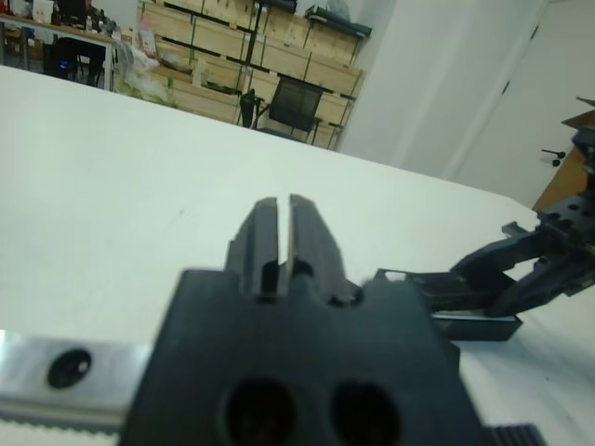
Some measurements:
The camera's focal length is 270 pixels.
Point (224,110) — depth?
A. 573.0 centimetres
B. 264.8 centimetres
B. 264.8 centimetres

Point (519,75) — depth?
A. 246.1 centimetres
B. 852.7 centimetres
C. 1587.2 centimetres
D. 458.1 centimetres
A. 246.1 centimetres

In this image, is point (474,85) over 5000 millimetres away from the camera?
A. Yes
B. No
B. No

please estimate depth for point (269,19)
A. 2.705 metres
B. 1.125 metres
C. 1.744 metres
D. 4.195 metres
A. 2.705 metres

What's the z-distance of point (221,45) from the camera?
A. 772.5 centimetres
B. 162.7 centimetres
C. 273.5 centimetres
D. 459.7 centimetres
C. 273.5 centimetres

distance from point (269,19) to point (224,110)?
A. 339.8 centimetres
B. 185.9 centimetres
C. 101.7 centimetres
C. 101.7 centimetres

